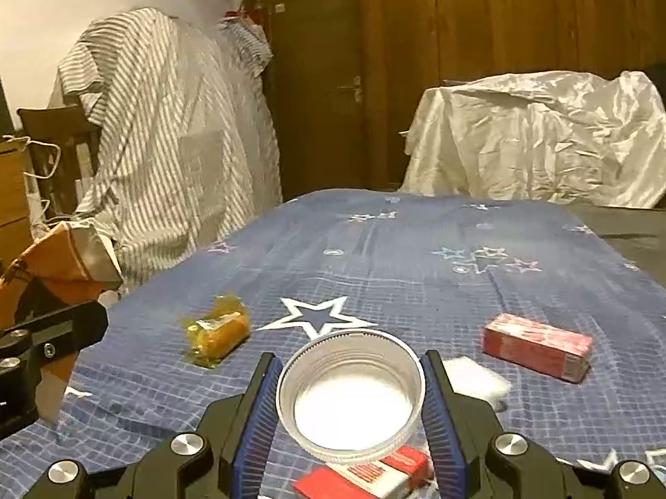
the yellow wrapper at column 218, row 330 real width (centimetres)	5.4
measured distance the pink box at column 537, row 345 to the blue star bedspread at column 419, row 253 (centimetres)	40.2
the white crumpled wad at column 475, row 375 ↔ the round white plastic lid at column 351, row 396 distance (centimetres)	30.7
